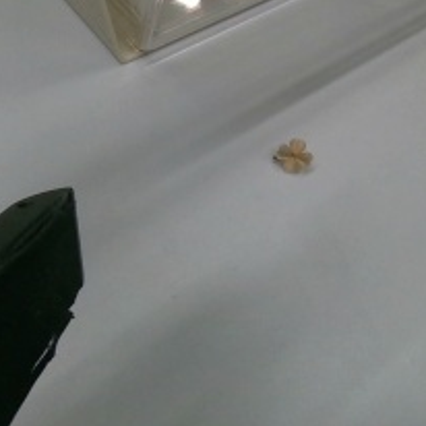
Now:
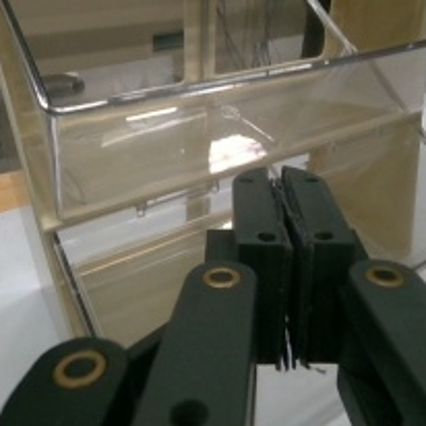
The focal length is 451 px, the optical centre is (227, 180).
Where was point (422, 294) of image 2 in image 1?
on the gripper
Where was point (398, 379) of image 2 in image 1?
on the gripper
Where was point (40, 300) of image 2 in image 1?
out of view
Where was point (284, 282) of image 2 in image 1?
on the gripper
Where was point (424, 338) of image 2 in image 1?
on the gripper
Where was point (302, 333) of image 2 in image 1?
on the gripper
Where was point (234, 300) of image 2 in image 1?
on the gripper
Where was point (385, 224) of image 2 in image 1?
out of view
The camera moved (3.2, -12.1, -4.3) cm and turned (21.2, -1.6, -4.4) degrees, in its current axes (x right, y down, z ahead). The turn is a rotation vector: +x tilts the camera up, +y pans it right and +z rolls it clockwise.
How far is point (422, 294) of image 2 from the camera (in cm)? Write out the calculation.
In image 1: it moves with the camera, so can't triangulate
Estimated depth ≈ 6.7 cm
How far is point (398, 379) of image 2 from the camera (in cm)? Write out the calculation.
In image 1: it moves with the camera, so can't triangulate
Estimated depth ≈ 5.4 cm
